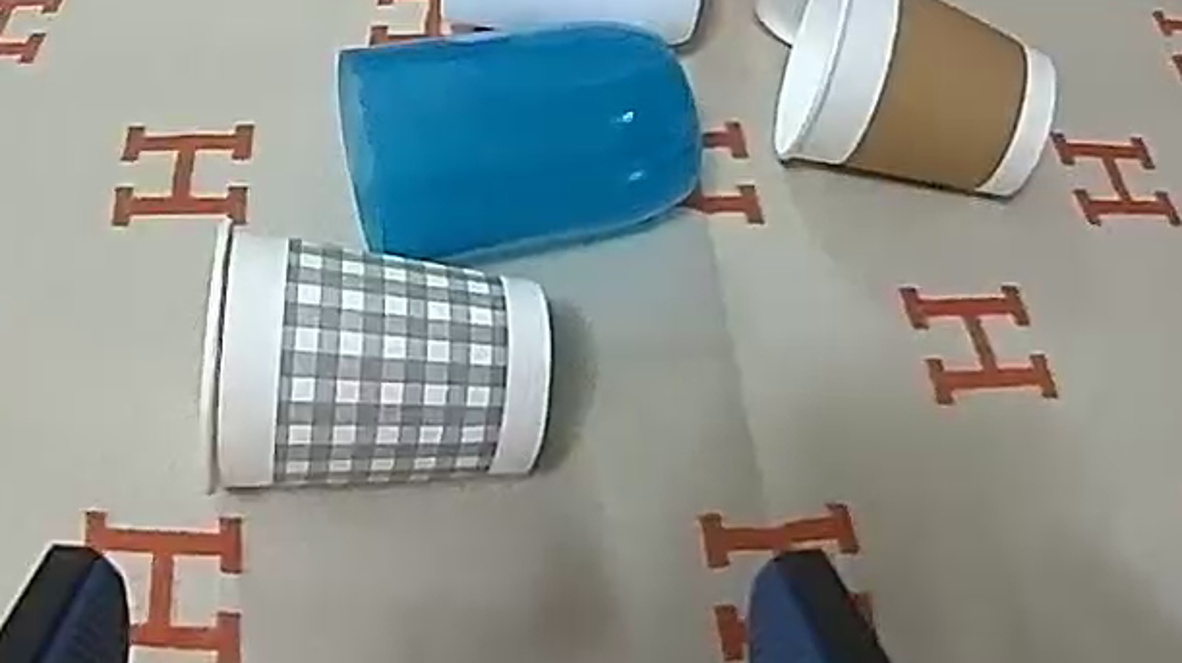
Prompt: Sweeping your eyes across the image from left to right, which do you reach first, the blue cup at (515,138) or the brown cup at (919,97)?
Response: The blue cup.

Prompt: Viewing this image upside down (turned, not mirrored), which side of the brown cup at (919,97) is the check cup at (380,358) on, right or left?
Response: Right.

